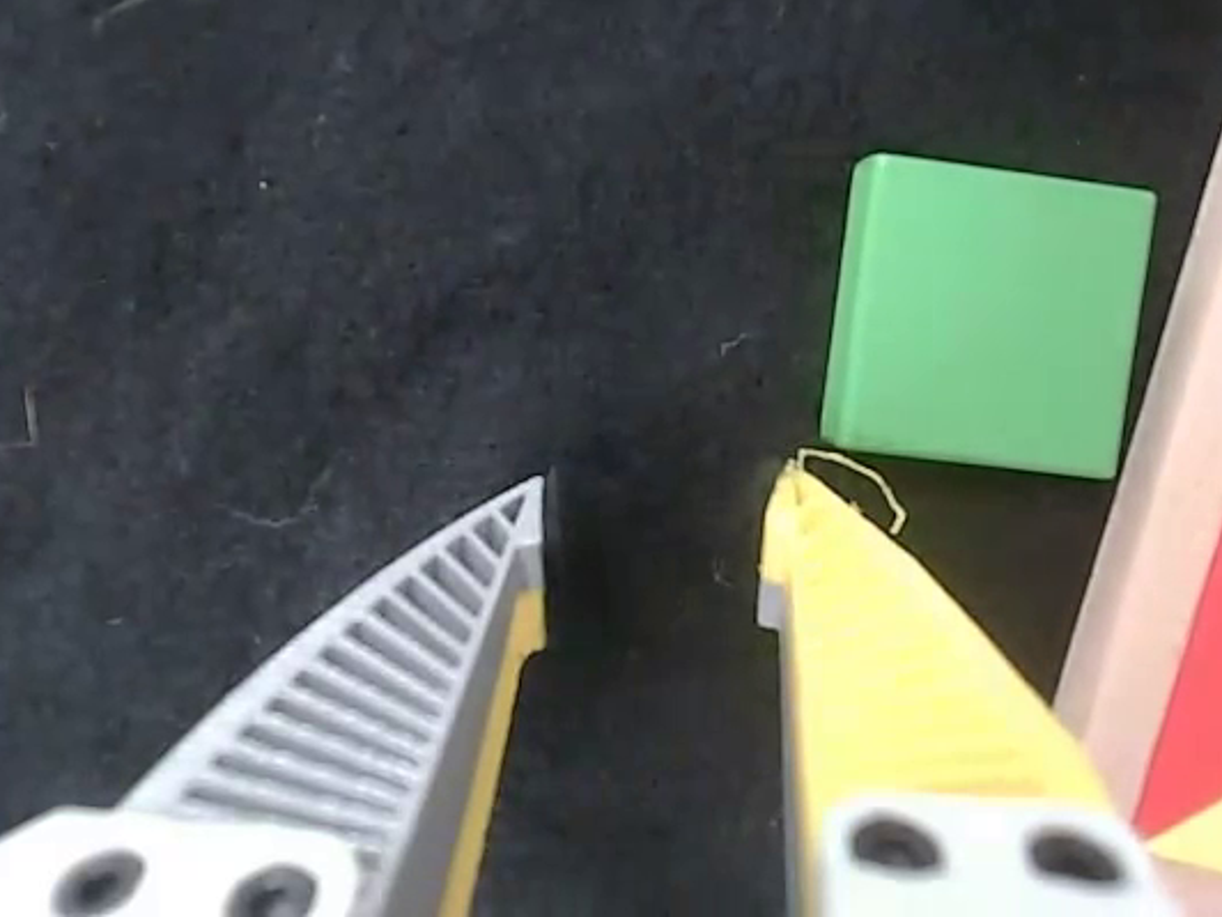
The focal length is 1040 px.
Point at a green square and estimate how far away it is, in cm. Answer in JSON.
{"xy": [988, 283], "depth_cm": 12.2}
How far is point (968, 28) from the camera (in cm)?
12.9
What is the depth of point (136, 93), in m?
0.12
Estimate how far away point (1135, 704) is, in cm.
12.6
